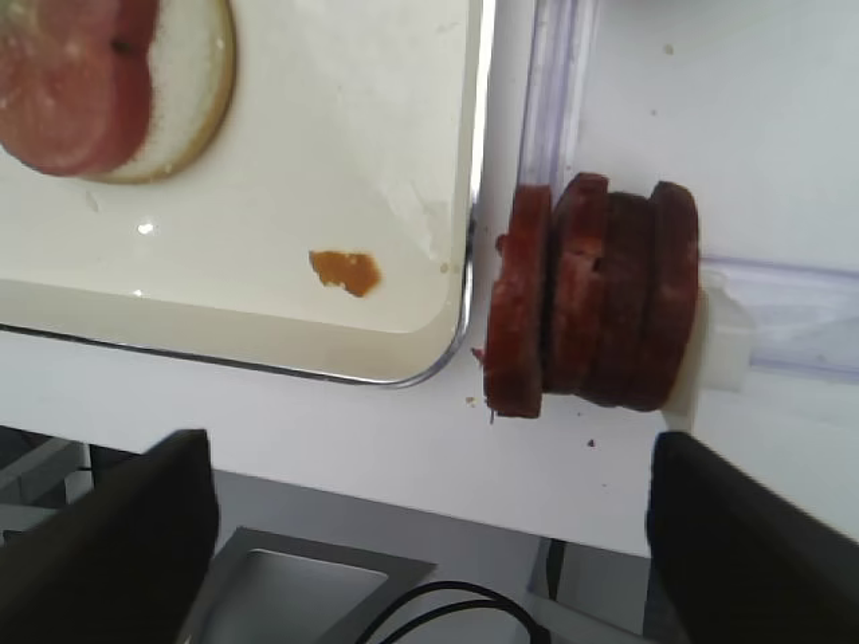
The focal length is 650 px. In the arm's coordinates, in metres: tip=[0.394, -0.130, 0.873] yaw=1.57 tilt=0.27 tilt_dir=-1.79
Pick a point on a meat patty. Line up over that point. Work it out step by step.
Meat patty: pixel (512, 356)
Spot straight below the gripper: (475, 390)
Offset right in the picture ≈ 0.008 m
Offset up in the picture ≈ 0.010 m
Picture right, in the arm's axes = (cos(yaw), sin(yaw)) = (cos(1.57), sin(1.57)) = (0.001, 1.000)
Picture up, in the arm's axes = (-sin(yaw), cos(yaw)) = (-1.000, 0.001)
Move = offset right × picture right + offset up × picture up = 0.008 × (0.001, 1.000) + 0.010 × (-1.000, 0.001) = (-0.010, 0.008) m
New position = tip + move = (0.394, -0.130) + (-0.010, 0.008) = (0.384, -0.122) m
Distance to move = √((-0.010)² + 0.008²) = 0.013 m
Lined up already (within 0.02 m)? 0.013 < 0.02, so yes
